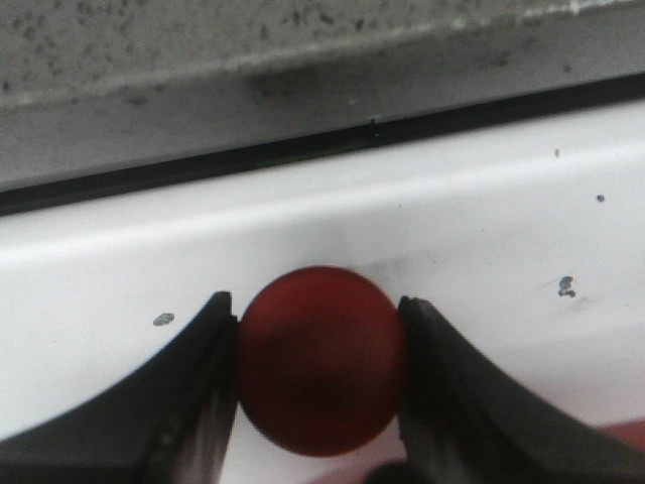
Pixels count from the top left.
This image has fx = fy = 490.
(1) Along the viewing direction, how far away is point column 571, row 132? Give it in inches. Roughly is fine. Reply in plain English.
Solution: Point column 571, row 132 is at a depth of 8 inches.
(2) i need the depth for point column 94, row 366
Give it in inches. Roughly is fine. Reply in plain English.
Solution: The range from the camera to point column 94, row 366 is 7 inches.
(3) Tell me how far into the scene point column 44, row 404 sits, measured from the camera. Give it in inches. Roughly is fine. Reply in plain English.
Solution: Point column 44, row 404 lies at roughly 7 inches from the camera.
